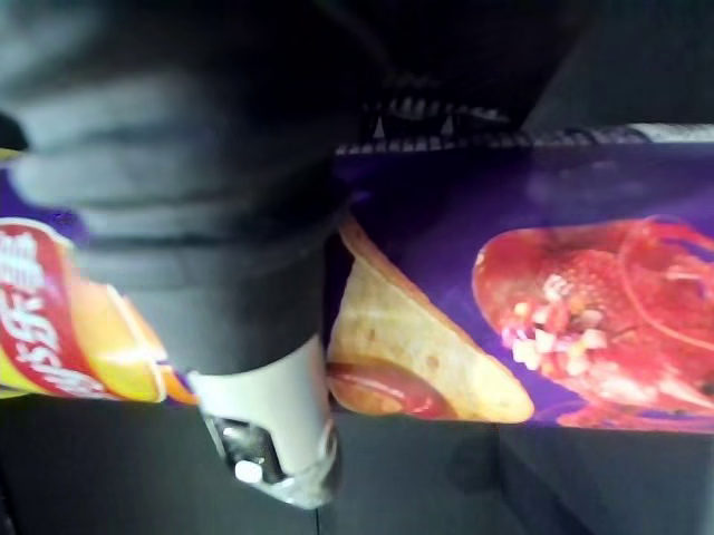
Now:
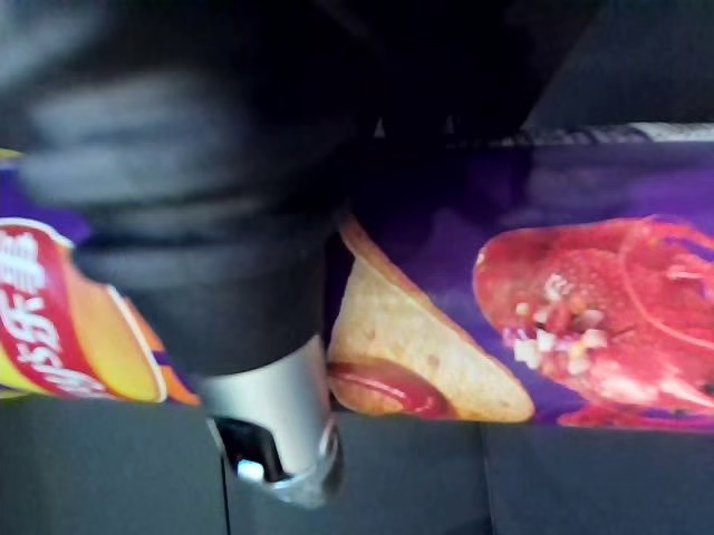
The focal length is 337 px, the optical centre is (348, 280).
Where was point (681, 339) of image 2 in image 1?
moved
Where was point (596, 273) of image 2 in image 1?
moved
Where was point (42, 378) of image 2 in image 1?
on the gripper
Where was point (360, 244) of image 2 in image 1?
moved
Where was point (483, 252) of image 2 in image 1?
moved
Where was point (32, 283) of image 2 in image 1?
moved
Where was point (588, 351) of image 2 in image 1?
moved
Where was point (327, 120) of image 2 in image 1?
on the gripper
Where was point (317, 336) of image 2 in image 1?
on the gripper
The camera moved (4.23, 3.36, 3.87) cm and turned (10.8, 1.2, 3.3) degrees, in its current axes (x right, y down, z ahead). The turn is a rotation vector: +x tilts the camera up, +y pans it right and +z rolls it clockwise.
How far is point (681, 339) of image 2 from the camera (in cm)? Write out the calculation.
In image 1: it moved, so can't triangulate
Estimated depth: about 6.8 cm
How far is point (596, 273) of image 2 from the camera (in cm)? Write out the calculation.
In image 1: it moved, so can't triangulate
Estimated depth: about 7.0 cm
